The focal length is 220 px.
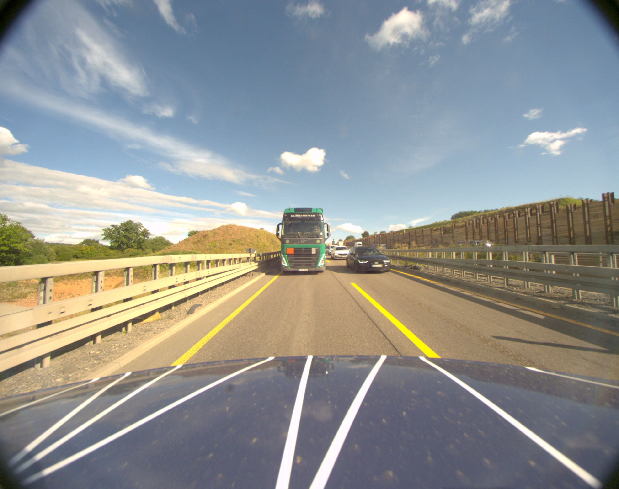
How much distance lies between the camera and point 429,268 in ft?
38.9

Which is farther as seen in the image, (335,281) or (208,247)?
(208,247)

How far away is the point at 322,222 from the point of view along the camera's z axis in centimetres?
1197

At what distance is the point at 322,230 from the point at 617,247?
71.6ft

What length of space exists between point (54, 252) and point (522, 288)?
106m

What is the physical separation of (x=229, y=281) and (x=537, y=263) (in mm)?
14179

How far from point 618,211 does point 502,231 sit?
964 centimetres

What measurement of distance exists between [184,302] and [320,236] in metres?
7.81

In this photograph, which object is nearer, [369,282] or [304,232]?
[369,282]

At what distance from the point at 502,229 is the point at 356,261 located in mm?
24036

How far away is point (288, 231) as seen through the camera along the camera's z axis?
44.0 ft

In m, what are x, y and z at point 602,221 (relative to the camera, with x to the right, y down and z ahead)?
(22.34, -1.96, 16.63)

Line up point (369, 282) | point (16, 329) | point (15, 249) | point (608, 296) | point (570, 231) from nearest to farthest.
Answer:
1. point (16, 329)
2. point (608, 296)
3. point (369, 282)
4. point (570, 231)
5. point (15, 249)

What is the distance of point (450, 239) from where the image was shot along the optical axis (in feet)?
114

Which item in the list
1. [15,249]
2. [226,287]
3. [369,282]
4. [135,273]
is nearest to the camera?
[135,273]

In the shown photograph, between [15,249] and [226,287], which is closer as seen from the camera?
[226,287]

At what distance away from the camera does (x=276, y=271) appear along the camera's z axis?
14.7 meters

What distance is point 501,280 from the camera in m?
6.87

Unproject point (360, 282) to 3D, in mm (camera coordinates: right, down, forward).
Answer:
(2162, 1571, 9558)

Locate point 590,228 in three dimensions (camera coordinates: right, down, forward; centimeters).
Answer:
(2233, -148, 1732)

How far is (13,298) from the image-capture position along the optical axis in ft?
7.71

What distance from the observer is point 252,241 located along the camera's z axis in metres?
78.0

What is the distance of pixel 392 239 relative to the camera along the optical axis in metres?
59.7
